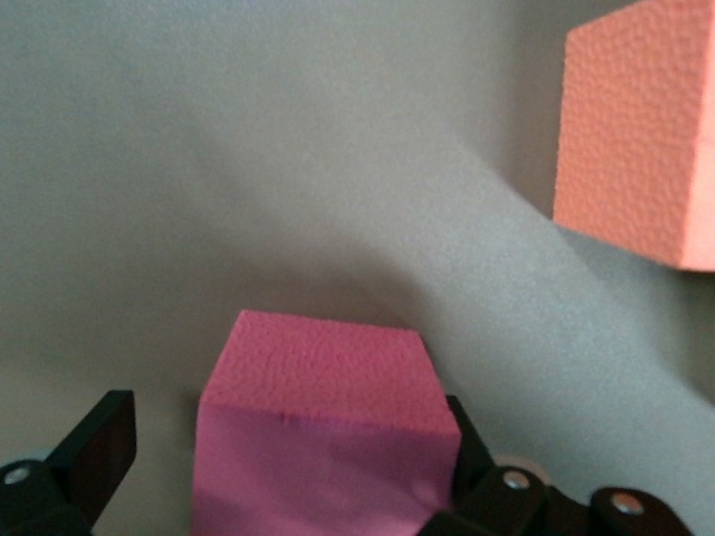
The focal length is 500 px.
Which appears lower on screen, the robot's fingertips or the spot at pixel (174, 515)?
The spot at pixel (174, 515).
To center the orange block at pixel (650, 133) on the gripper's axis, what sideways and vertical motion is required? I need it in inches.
Right by 3.4 inches, then up by 3.5 inches.
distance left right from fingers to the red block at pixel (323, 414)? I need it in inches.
Right by 0.5 inches.
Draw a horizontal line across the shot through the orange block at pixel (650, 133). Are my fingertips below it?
Yes.
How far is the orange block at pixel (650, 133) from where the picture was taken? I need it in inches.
4.4 inches.
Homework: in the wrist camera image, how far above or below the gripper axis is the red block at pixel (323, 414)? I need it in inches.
Up by 1.0 inches.
